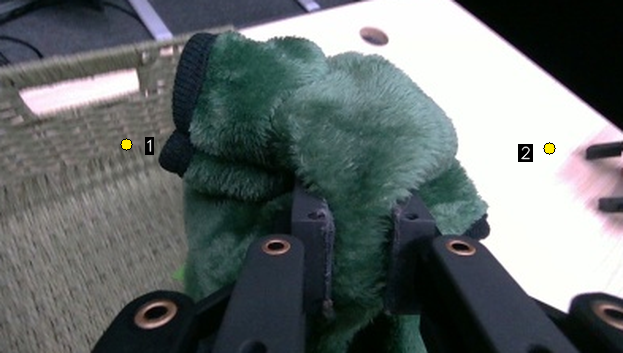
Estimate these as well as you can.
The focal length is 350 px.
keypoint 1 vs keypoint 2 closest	keypoint 1
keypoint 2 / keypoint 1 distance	21.6 inches
